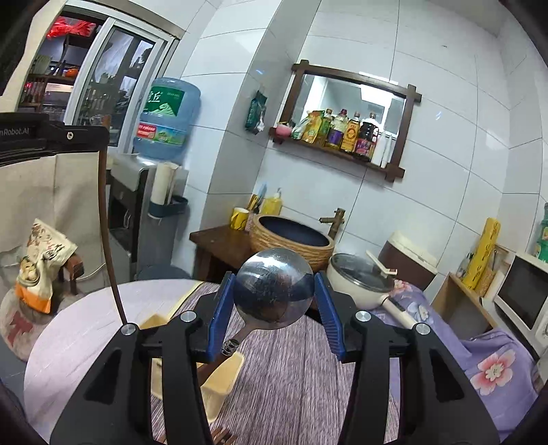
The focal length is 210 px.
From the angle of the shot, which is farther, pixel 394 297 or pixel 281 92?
pixel 281 92

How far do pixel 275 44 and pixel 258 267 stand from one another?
1193 mm

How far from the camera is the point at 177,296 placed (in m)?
0.49

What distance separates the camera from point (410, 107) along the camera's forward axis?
0.82 meters

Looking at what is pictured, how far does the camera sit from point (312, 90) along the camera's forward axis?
3.490ft

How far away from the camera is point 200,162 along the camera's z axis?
0.92 meters

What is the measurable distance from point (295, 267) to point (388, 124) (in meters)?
1.14

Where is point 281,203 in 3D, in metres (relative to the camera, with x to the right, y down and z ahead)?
(0.045, -0.100, 1.189)

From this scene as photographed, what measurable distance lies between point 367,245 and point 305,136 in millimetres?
658

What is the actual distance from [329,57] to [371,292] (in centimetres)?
129.0

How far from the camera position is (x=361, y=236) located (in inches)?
41.32

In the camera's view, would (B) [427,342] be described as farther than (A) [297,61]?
No

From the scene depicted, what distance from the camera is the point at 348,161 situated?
1.03 meters

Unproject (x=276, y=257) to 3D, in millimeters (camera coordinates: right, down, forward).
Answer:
(2, 21, 117)

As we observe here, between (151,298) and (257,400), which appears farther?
(151,298)

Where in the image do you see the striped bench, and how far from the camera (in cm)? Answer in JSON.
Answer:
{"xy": [301, 386], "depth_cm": 33.7}

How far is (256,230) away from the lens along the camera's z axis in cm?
83.7

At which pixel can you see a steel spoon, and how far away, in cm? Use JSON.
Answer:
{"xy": [274, 289], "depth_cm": 10.6}

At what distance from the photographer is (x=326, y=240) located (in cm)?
96.6
